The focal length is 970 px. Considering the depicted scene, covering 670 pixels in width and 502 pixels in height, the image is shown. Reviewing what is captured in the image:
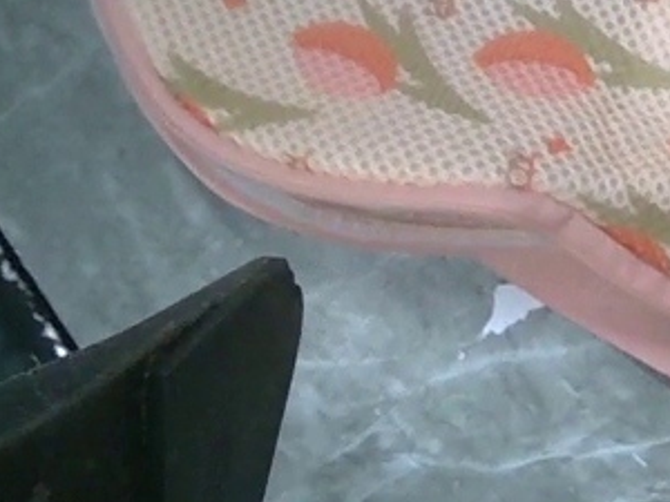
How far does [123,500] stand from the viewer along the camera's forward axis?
100 mm

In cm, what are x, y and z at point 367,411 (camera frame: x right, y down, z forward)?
(1.0, 4.5, 28.3)

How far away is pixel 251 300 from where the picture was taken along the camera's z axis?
133mm

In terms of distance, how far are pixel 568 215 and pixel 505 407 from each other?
6.6 centimetres

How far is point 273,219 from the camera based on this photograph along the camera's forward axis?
0.262 metres

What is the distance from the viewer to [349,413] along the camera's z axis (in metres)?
0.285

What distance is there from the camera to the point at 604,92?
0.746ft

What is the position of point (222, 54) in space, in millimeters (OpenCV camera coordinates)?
(-27, -49, 249)

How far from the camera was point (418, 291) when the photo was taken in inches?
10.87

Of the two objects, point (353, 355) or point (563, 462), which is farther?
point (353, 355)

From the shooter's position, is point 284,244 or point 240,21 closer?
point 240,21

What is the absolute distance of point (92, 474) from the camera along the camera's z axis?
9.5 centimetres

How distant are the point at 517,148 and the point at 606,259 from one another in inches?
1.36

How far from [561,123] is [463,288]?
0.062 m

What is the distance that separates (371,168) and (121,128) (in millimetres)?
105

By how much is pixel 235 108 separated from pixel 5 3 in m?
0.116

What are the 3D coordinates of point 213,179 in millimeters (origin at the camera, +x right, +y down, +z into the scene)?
(-30, -19, 263)

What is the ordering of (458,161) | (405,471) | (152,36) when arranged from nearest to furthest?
1. (458,161)
2. (152,36)
3. (405,471)

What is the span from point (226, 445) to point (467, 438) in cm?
15.7

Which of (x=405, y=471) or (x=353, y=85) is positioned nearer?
(x=353, y=85)

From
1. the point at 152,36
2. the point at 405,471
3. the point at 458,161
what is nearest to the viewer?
the point at 458,161

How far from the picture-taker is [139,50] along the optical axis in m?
0.254

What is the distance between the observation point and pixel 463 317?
27.1 centimetres
